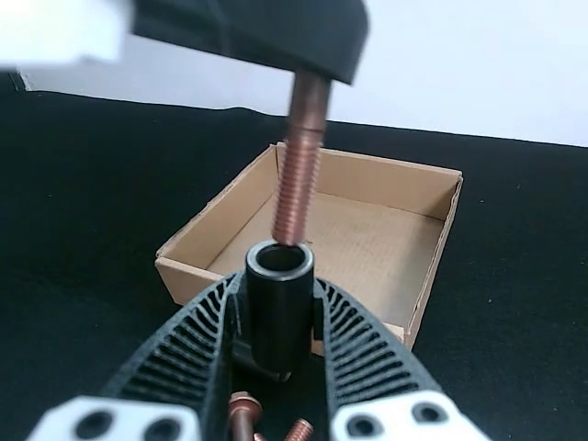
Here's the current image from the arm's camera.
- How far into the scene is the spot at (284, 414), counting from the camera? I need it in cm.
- Around 22.7 centimeters
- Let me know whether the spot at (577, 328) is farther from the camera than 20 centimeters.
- Yes
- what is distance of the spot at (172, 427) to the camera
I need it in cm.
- Around 7.5 centimeters
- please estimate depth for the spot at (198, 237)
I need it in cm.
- Around 29.1 centimeters
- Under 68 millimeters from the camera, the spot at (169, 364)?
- No
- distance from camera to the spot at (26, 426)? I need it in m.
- Around 0.231 meters
